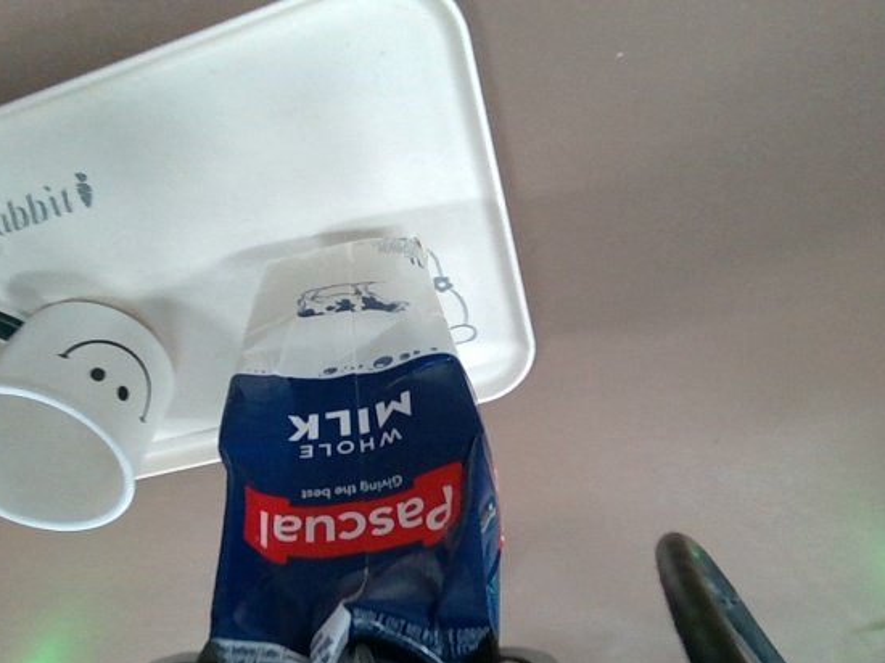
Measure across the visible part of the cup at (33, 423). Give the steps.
True size: about 10.6 cm
Edge pixels: (33, 316), (33, 525)
Size in the image = 525 - 316 = 209 px
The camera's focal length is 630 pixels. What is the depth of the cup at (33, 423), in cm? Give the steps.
Depth = focal length * true size / size in the image = 630 * 10.6 / 209 = 32.0 cm
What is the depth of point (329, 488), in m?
0.149
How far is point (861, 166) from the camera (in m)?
0.290
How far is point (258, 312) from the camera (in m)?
0.216
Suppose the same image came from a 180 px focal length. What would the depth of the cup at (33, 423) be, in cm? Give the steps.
Depth = focal length * true size / size in the image = 180 * 10.6 / 209 = 9.1 cm
